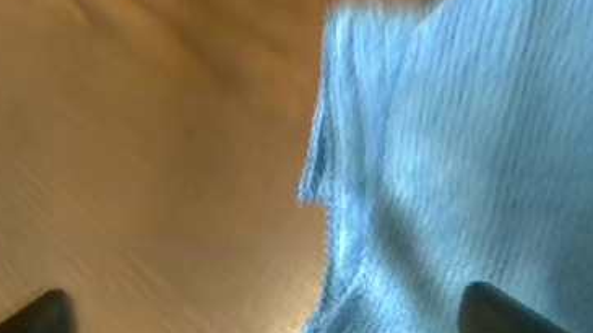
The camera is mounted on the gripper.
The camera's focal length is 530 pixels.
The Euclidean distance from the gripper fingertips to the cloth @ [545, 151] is 8.1 centimetres.
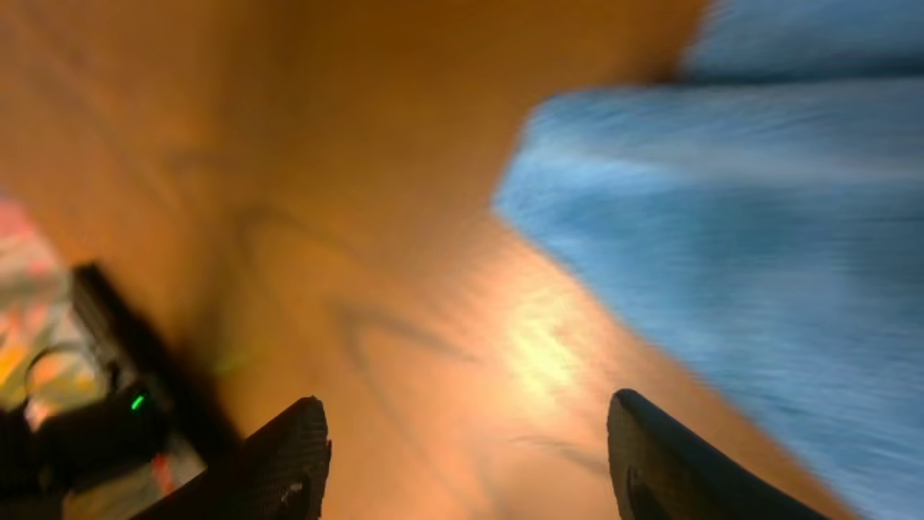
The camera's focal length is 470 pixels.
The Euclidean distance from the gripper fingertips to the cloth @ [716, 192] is 11.1 centimetres.
